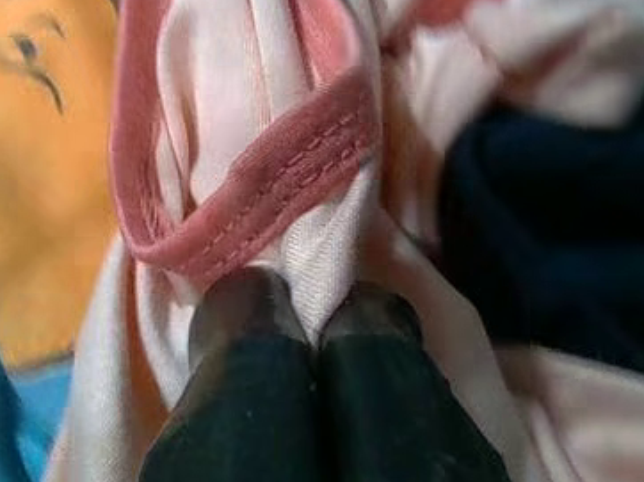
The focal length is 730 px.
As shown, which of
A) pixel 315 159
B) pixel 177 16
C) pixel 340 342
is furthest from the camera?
pixel 177 16

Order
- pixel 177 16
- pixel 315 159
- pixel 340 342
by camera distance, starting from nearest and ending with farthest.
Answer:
1. pixel 340 342
2. pixel 315 159
3. pixel 177 16

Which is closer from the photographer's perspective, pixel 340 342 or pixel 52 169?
pixel 340 342

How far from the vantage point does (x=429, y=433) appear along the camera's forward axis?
63mm

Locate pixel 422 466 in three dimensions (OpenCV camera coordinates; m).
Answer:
(0.008, 0.019, 0.061)

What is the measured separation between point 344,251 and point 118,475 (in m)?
0.045

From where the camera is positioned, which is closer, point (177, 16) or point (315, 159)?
point (315, 159)

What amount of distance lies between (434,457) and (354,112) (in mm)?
67

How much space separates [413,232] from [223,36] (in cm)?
4.9

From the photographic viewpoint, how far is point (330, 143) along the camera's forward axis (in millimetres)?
112

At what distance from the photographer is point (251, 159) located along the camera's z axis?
107 mm

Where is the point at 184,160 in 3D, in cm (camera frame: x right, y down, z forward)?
(-2.5, -1.4, 12.8)

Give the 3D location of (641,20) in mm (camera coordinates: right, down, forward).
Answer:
(57, -40, 138)

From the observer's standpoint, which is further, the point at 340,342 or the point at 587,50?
the point at 587,50

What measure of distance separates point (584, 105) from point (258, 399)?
9.3 cm

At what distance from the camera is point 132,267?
0.410 ft

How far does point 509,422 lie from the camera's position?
0.385ft

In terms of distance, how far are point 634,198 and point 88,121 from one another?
4.20 inches

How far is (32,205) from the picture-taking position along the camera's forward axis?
141 millimetres

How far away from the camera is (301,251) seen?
0.334 feet

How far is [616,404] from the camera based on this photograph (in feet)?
0.410

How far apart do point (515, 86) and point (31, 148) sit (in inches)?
3.83

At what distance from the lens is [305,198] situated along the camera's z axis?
109 mm
